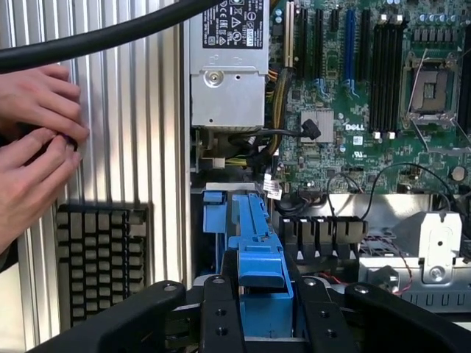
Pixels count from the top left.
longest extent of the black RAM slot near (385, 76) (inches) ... 5.6
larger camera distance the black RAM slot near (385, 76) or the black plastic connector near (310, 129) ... black RAM slot
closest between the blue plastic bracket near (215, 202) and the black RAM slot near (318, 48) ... blue plastic bracket
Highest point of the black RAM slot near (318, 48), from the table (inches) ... 1.1
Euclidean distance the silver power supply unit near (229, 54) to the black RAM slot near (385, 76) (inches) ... 10.2
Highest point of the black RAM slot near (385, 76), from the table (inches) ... 0.8
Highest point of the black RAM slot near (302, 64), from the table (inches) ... 1.0
